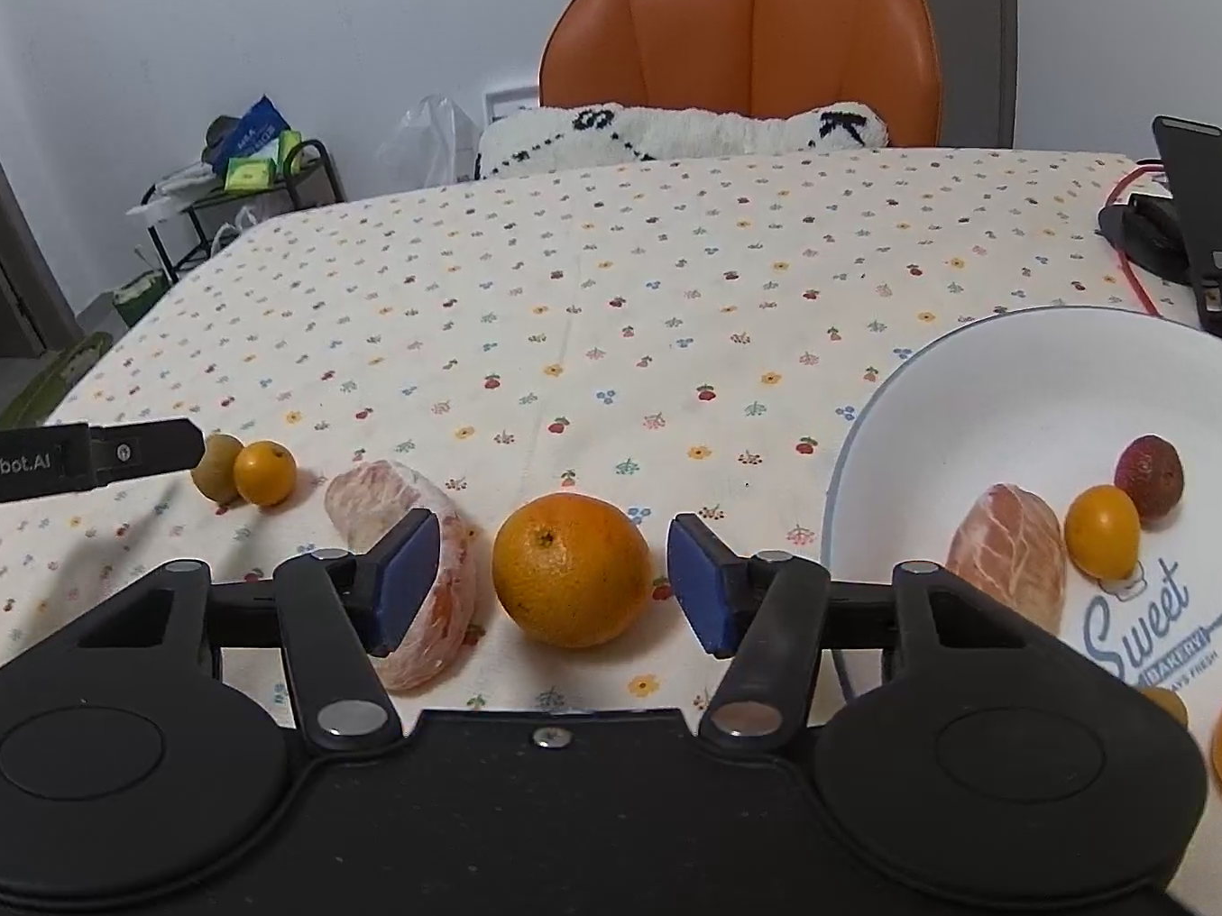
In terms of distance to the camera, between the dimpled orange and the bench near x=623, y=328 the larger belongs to the bench.
